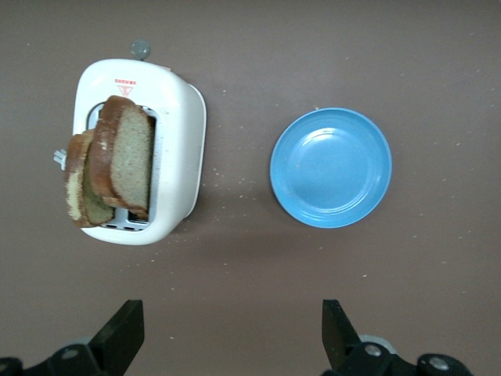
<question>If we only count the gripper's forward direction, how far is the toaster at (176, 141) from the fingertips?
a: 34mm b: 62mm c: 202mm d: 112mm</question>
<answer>c</answer>
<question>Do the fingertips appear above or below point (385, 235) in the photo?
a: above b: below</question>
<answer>b</answer>
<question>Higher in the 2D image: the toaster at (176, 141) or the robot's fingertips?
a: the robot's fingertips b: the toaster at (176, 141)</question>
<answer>b</answer>
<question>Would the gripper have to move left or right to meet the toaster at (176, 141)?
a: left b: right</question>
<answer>a</answer>
